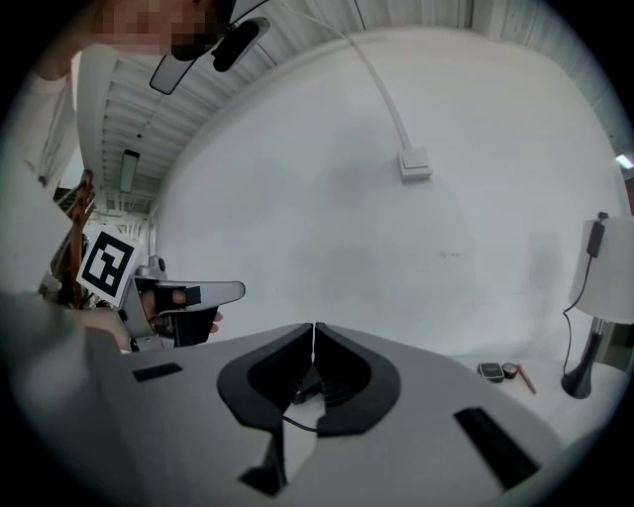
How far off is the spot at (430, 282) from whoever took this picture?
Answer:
Approx. 36.0 centimeters.
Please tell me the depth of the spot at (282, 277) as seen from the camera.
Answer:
Approx. 56.4 centimeters.
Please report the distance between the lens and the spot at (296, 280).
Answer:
Approx. 53.7 centimeters.
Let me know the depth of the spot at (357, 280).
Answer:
Approx. 44.8 centimeters.
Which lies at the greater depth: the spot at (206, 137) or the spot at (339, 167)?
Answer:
The spot at (206, 137).
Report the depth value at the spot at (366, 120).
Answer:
Approx. 42.6 centimeters.
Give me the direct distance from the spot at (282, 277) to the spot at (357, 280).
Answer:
Approx. 28.1 centimeters.
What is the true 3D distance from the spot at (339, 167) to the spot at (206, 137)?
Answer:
Approx. 140.1 centimeters.
